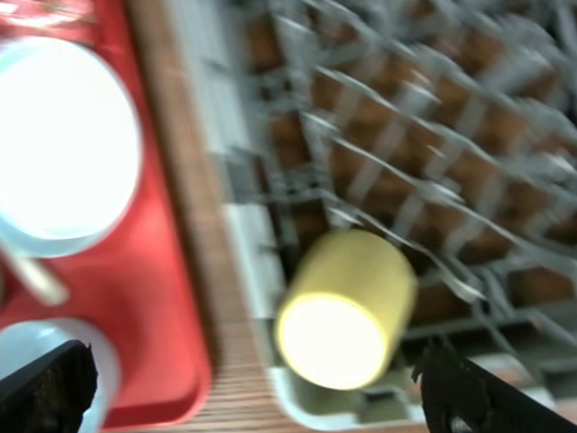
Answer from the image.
The distance from the camera to the yellow cup near <345, 311> is 0.214 m.
Between the surface at <503, 249> and the surface at <77, 109>, the one that comes first in depth is the surface at <503, 249>.
The estimated depth of the surface at <135, 68> from the camera is 0.329 m.
Depth-wise, of the surface at <373, 100> and the surface at <284, 336>, the nearer is the surface at <284, 336>.
From the lens, the surface at <475, 271> is about 0.294 m away.
From the viewpoint of this photo, the surface at <381, 183> is 0.303 m away.
